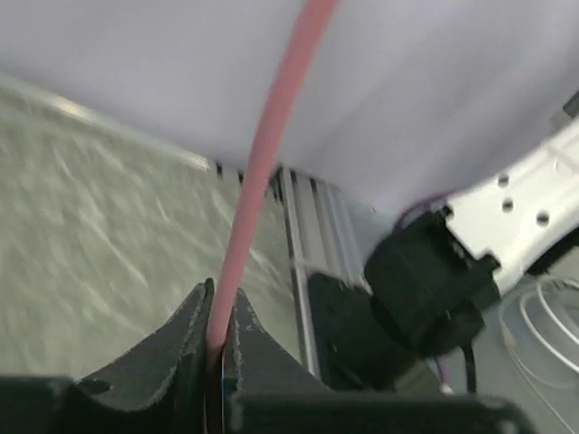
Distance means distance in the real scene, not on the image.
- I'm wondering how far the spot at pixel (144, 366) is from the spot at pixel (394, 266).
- about 29.2 centimeters
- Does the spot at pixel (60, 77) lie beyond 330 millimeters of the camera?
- yes
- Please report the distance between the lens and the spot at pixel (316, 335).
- about 43.4 centimeters
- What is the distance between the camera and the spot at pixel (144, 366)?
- about 8.5 centimeters
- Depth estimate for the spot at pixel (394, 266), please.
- about 35.9 centimeters
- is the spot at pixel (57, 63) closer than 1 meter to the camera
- yes
